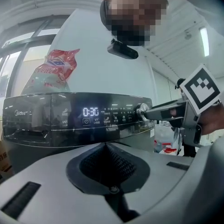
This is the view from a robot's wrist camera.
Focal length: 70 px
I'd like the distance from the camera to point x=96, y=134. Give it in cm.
17.0 cm
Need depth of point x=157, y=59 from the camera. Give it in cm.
178.2 cm
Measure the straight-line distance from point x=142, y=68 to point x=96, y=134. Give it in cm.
192.2 cm
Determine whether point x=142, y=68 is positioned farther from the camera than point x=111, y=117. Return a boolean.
true
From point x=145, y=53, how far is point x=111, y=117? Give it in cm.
245.7 cm
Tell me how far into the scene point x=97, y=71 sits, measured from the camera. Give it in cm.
98.7 cm
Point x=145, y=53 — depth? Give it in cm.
159.3 cm
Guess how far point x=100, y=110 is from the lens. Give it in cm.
18.0 cm
